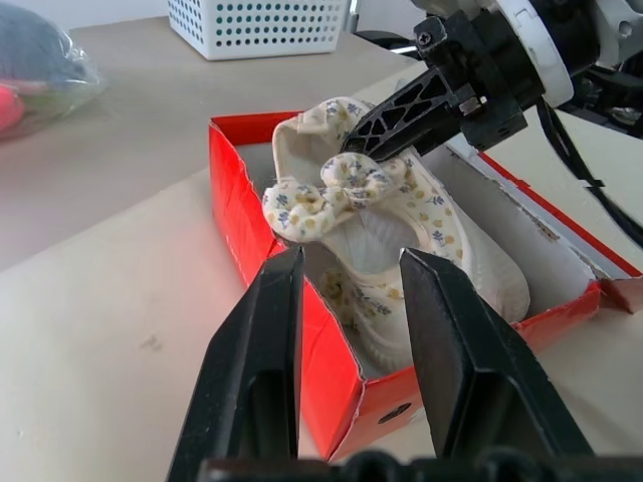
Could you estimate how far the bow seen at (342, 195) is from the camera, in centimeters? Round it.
18 centimeters.
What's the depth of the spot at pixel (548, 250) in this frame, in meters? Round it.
0.22 meters.
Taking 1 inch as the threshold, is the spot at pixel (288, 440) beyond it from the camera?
Yes.
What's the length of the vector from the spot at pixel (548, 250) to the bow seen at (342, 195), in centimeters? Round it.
13 centimeters.
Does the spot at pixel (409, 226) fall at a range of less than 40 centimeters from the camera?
Yes.
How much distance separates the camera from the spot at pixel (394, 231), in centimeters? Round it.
21 centimeters.
